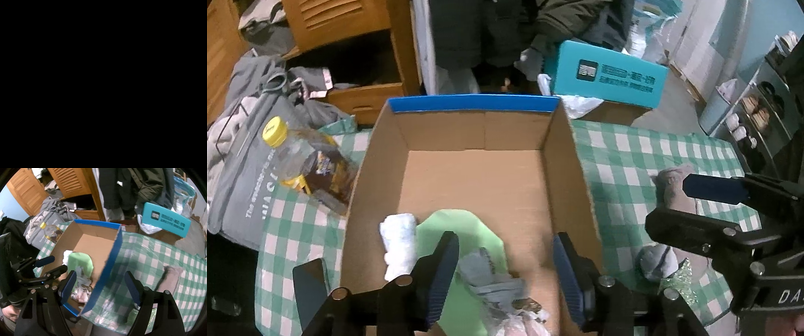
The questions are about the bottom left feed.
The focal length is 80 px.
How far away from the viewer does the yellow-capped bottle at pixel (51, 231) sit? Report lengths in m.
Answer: Roughly 0.314 meters
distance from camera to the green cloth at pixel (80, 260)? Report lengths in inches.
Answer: Roughly 12.5 inches
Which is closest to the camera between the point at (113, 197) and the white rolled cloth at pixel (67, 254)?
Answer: The white rolled cloth at pixel (67, 254)
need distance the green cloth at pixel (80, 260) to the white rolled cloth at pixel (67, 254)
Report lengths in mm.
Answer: Roughly 69 millimeters
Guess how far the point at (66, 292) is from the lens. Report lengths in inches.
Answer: Roughly 2.9 inches
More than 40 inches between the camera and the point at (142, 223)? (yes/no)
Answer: No
